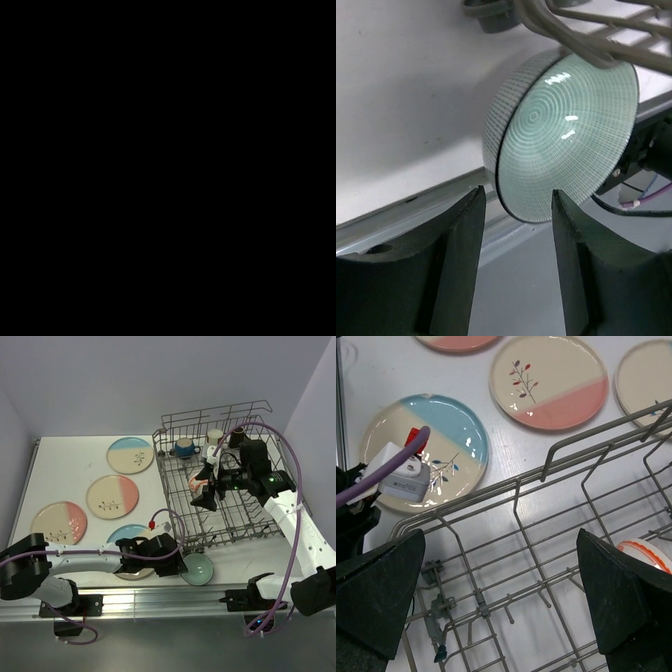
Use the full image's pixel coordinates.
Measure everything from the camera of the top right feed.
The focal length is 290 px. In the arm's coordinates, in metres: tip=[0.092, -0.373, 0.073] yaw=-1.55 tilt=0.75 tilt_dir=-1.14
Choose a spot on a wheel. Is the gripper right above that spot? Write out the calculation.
Wheel: pixel (489, 11)
Spot straight below the gripper: (458, 143)
Error right in the image ≈ 0.014 m
Error up in the image ≈ 0.079 m
Image right, in the arm's axes = (cos(yaw), sin(yaw)) = (cos(-1.55), sin(-1.55)) = (0.021, -1.000)
Image up, in the arm's axes = (-sin(yaw), cos(yaw)) = (1.000, 0.021)
Move = error right × image right + error up × image up = 0.014 × (0.021, -1.000) + 0.079 × (1.000, 0.021) = (0.079, -0.012) m
Target = tip + move = (0.092, -0.373) + (0.079, -0.012) = (0.171, -0.385) m
Length of the move = √(0.079² + (-0.012)²) = 0.080 m
Lined up (within 0.02 m)? 0.080 ≥ 0.02, so no
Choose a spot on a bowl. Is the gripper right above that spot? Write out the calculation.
Bowl: pixel (564, 135)
Spot straight below the gripper: (458, 143)
Error right in the image ≈ 0.062 m
Error up in the image ≈ -0.001 m
Image right, in the arm's axes = (cos(yaw), sin(yaw)) = (cos(-1.55), sin(-1.55)) = (0.021, -1.000)
Image up, in the arm's axes = (-sin(yaw), cos(yaw)) = (1.000, 0.021)
Move = error right × image right + error up × image up = 0.062 × (0.021, -1.000) + (-0.001) × (1.000, 0.021) = (0.000, -0.062) m
Target = tip + move = (0.092, -0.373) + (0.000, -0.062) = (0.092, -0.435) m
Length of the move = √(0.000² + (-0.062)²) = 0.062 m
Lined up (within 0.02 m)? 0.062 ≥ 0.02, so no
